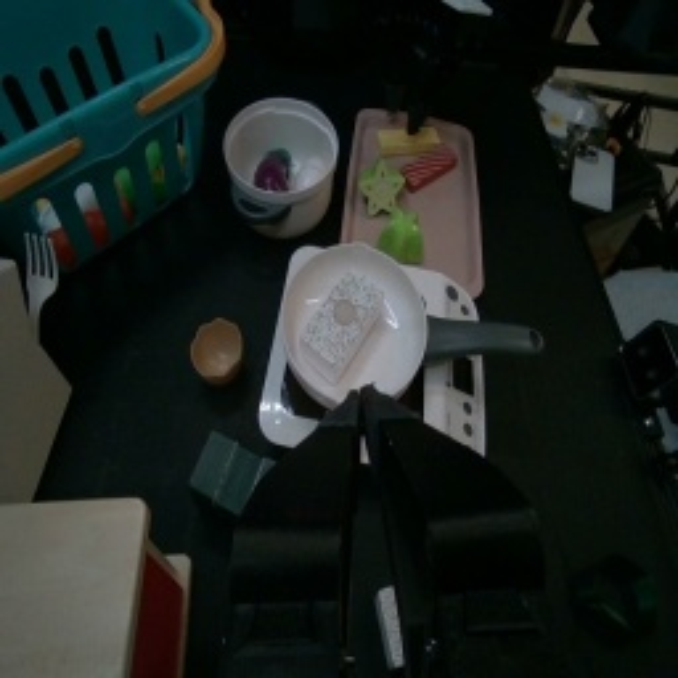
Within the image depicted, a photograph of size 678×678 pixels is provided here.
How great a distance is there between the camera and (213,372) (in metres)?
0.356

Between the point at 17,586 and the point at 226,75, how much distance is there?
515 millimetres

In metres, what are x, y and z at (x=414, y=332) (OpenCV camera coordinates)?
(0.058, -0.006, 0.329)

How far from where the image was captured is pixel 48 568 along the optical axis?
192 millimetres

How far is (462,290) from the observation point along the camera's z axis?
1.281ft

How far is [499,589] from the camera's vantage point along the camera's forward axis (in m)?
0.070

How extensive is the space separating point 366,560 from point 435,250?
0.254m

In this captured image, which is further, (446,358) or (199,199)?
(199,199)

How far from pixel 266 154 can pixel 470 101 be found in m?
0.299

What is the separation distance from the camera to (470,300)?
39.0 centimetres

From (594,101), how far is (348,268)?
0.841 metres

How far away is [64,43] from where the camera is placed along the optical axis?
0.450m

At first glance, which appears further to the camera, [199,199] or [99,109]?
[199,199]

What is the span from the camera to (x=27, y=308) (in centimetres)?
31.3

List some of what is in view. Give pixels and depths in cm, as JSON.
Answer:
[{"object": "white bowl", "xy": [279, 162], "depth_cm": 46.2}, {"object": "white pan", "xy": [401, 337], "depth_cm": 33.4}, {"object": "egg block", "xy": [398, 141], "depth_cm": 50.8}, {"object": "small brown cup", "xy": [215, 348], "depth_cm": 36.3}]

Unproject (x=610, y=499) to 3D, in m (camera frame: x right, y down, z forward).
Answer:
(0.228, 0.100, 0.348)

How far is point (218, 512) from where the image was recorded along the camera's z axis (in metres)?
0.298

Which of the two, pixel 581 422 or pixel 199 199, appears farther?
pixel 199 199
